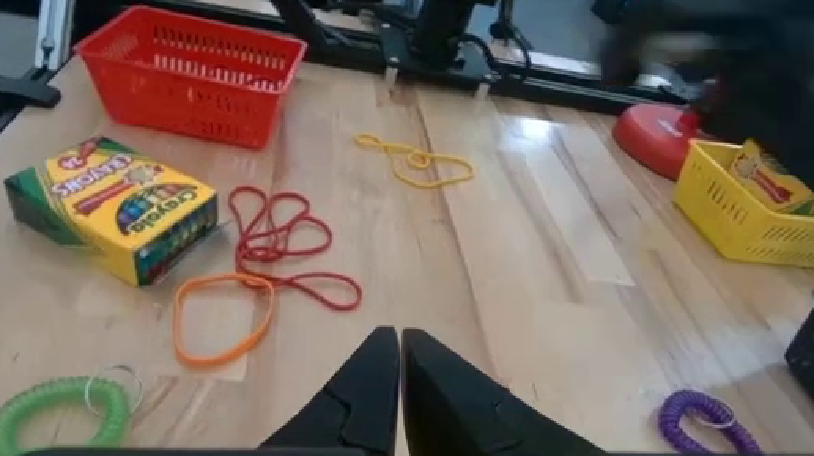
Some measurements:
Prompt: When the purple coil is dragged toward the photo's centre, which side of it trails, left or right?
A: left
B: right
Response: B

Prompt: If this photo were cut into a left photo and a right photo, which one, left or right, would the red basket located at x=164, y=84 mostly fit into?
A: right
B: left
Response: B

